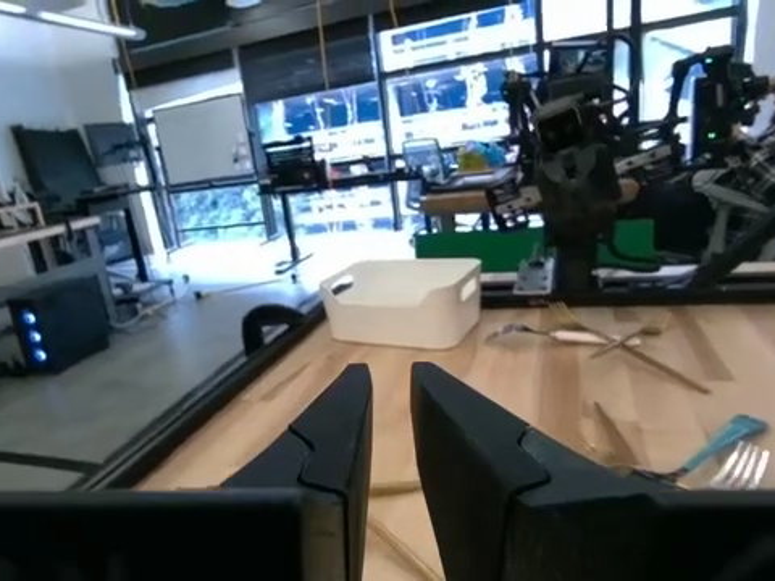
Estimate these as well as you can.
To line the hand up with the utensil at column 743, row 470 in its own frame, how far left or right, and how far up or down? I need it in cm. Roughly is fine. It's 27 cm to the right and 18 cm down in the gripper's frame.
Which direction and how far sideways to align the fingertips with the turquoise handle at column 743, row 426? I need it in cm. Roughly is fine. Should be 31 cm to the right.
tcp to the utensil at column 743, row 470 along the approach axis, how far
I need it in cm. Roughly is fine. Close to 20 cm.
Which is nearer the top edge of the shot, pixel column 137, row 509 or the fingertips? The fingertips are nearer the top of the shot than pixel column 137, row 509.
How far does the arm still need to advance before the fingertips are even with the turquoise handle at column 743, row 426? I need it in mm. Approximately 254 mm.
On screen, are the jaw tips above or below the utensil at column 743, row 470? The jaw tips appear above the utensil at column 743, row 470 in the shot.
